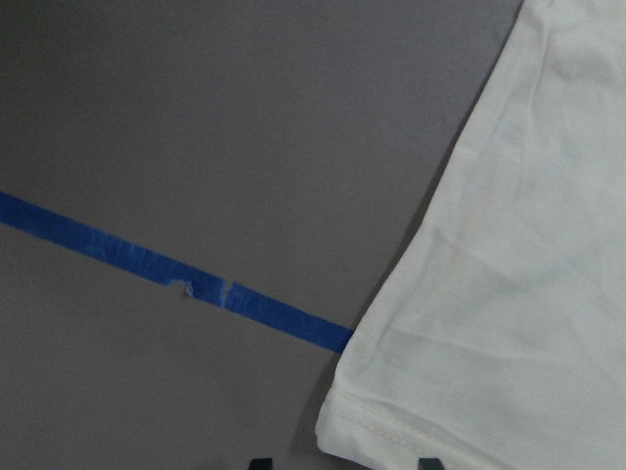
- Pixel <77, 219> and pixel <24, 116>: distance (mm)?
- About 41mm.
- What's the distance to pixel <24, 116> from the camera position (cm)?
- I'd estimate 16.1cm.
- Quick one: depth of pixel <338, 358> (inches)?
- It's roughly 6.9in from the lens.
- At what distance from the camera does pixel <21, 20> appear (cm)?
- Depth: 16.0cm.
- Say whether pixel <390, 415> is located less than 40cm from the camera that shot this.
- yes
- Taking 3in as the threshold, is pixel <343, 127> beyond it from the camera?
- yes
